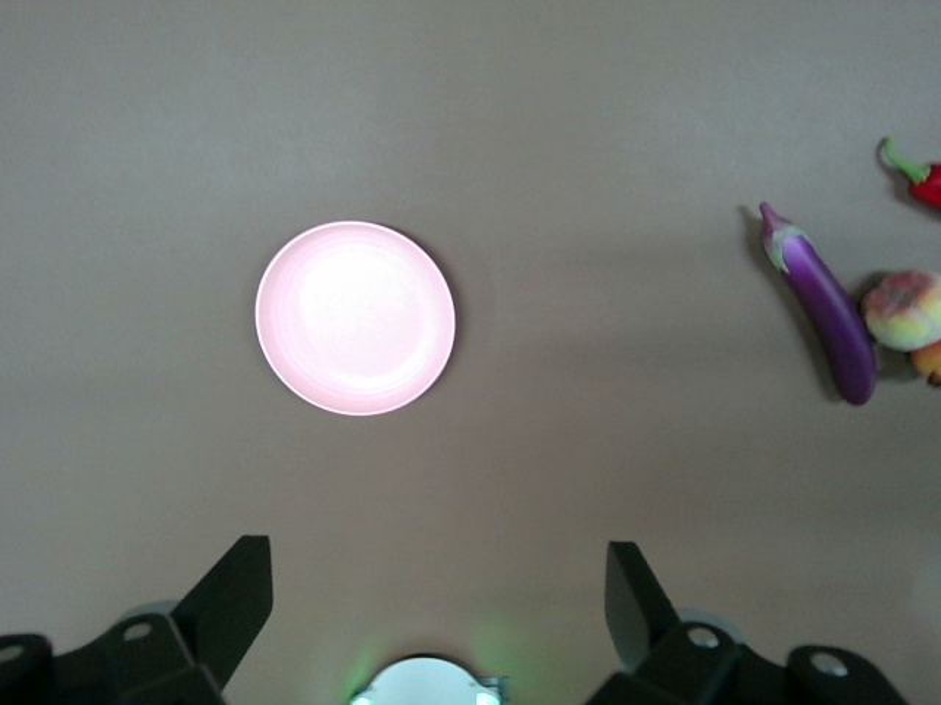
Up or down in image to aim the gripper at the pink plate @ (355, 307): Up
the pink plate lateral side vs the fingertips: Left
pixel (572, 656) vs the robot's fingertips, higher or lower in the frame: Lower
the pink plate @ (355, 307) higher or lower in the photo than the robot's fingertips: Higher
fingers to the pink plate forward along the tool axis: 43 centimeters
